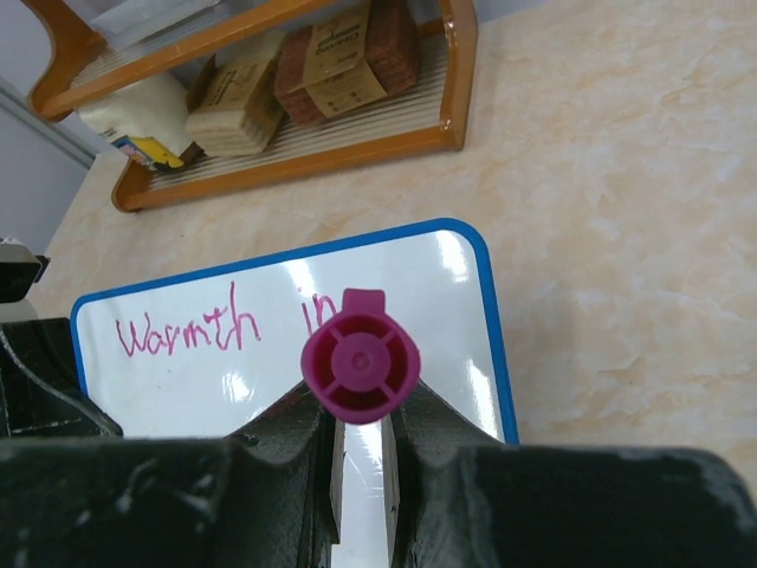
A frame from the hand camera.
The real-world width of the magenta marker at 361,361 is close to 0.7 inches.
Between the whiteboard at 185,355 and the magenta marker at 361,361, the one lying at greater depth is the whiteboard.
